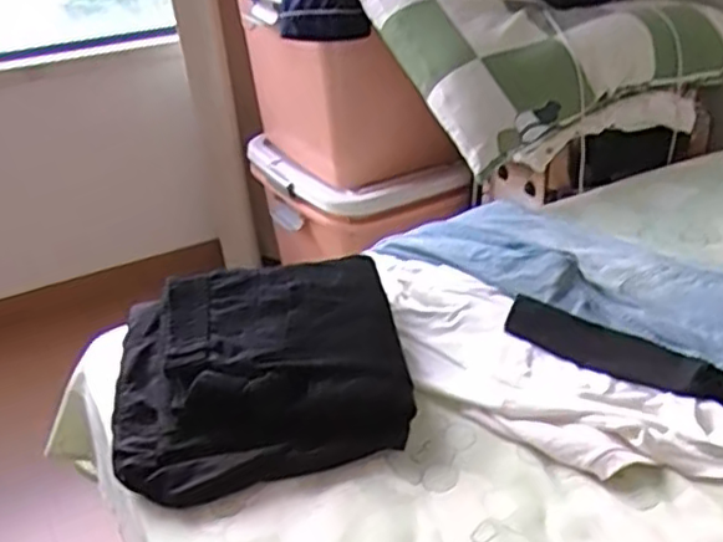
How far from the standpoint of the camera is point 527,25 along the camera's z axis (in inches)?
53.60

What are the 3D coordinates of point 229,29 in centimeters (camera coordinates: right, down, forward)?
(-38.6, -70.8, 229.3)

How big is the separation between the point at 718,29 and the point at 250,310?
1051 millimetres

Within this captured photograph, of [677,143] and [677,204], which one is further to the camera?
[677,143]

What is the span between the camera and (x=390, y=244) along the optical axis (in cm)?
112.6

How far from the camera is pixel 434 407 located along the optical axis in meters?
0.815

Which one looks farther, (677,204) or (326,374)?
(677,204)

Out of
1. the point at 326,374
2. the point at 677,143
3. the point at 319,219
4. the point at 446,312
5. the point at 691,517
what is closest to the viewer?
the point at 691,517

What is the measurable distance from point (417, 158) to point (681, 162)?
524mm

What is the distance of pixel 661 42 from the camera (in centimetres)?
138.9

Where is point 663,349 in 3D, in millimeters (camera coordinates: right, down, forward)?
(330, 86, 841)

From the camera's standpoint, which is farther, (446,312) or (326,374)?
(446,312)

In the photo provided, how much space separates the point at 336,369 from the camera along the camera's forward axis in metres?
0.786

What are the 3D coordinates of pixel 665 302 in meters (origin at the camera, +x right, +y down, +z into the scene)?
(0.370, 0.039, 0.939)

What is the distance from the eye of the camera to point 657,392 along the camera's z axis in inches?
31.45

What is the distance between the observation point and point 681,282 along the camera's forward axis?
0.985 m

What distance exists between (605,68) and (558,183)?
0.224m

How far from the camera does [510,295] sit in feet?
3.082

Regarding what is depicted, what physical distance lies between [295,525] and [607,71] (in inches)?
38.47

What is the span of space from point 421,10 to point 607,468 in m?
0.912

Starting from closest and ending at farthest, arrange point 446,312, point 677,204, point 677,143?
point 446,312
point 677,204
point 677,143

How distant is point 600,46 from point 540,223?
1.287 ft

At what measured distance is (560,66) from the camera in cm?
129.2
